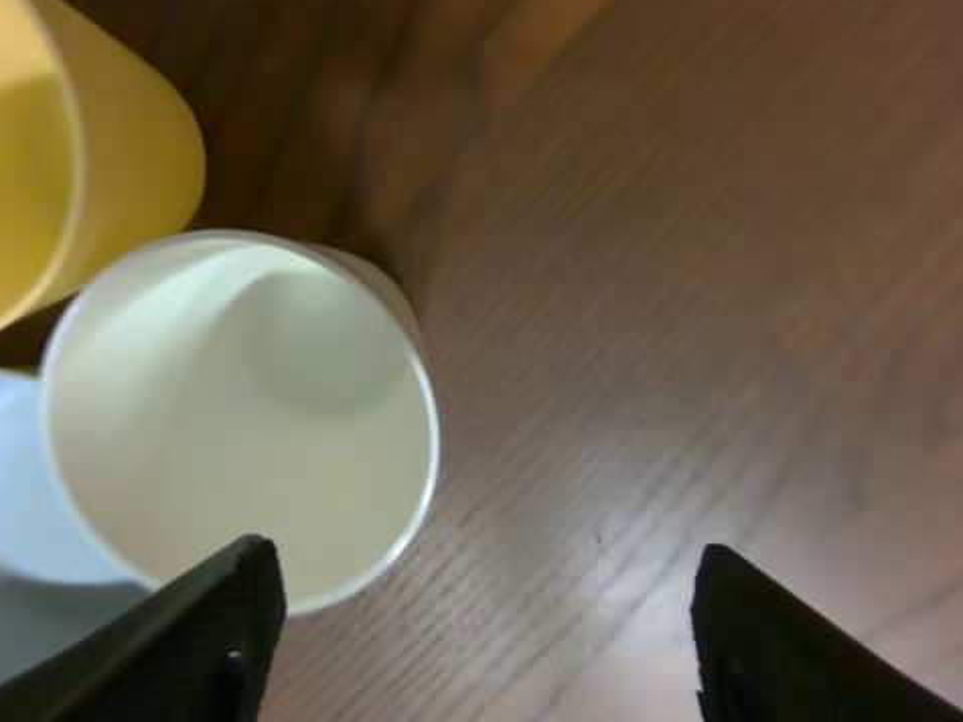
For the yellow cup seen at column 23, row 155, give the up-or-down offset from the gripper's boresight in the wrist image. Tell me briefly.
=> Shift 1.8 in up to line up.
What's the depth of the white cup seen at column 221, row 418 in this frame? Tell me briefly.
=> Depth: 7.1 in.
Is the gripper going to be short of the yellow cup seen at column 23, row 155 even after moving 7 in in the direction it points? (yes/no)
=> no
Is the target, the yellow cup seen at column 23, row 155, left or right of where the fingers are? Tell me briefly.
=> My answer: left.
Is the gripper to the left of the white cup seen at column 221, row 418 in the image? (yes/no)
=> no
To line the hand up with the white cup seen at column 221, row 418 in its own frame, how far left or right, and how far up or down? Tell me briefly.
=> You'd move 2.8 in left and 0.8 in down.
